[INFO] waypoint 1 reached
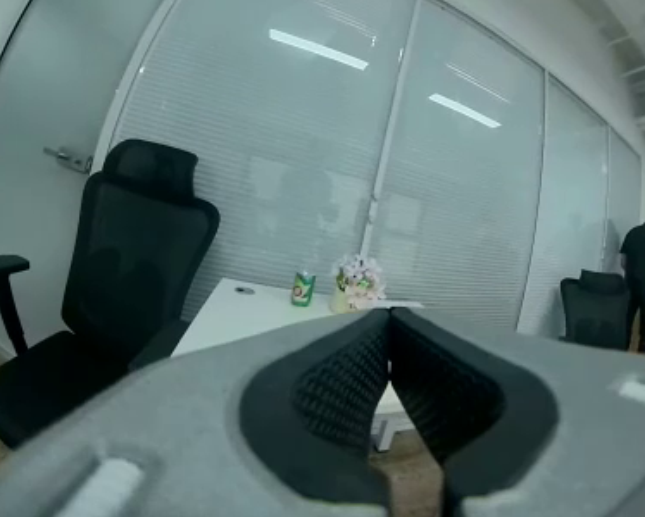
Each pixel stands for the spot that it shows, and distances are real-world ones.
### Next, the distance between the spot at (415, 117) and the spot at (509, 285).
The real-world distance between the spot at (415, 117) and the spot at (509, 285) is approximately 44.3 inches.

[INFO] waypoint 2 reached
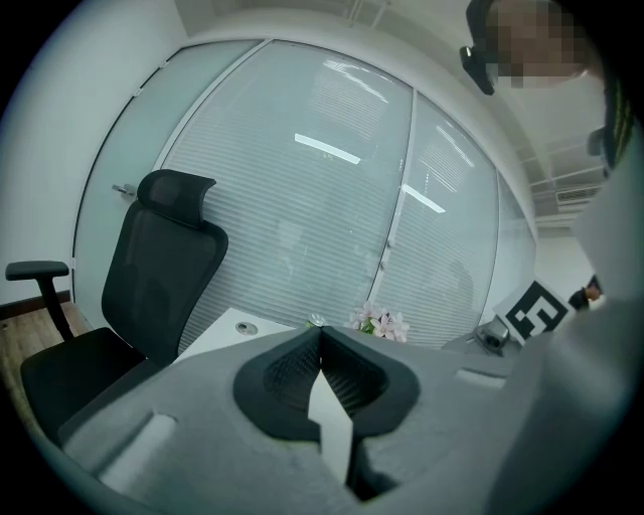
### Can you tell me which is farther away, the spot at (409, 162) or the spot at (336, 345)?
When the spot at (409, 162) and the spot at (336, 345) are compared by camera distance, the farther is the spot at (409, 162).

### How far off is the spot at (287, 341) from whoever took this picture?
As far as I can tell, the spot at (287, 341) is 3.0 inches from the camera.

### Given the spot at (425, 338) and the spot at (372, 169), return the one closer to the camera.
For the spot at (425, 338) versus the spot at (372, 169), closer to the camera is the spot at (372, 169).

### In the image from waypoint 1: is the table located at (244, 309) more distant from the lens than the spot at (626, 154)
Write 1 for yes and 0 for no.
0

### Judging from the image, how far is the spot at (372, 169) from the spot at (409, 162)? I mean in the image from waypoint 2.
Measured point to point, the spot at (372, 169) and the spot at (409, 162) are 9.0 inches apart.

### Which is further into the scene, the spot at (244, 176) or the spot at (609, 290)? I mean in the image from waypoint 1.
Of the pair the spot at (244, 176) and the spot at (609, 290), the one farther out is the spot at (609, 290).

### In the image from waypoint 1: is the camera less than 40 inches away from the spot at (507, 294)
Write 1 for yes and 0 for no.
0

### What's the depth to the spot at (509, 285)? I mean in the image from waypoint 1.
The distance from the camera to the spot at (509, 285) is 51.6 inches.

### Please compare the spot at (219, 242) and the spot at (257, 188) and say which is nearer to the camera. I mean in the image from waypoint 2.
When the spot at (219, 242) and the spot at (257, 188) are compared by distance to the camera, the closer is the spot at (219, 242).

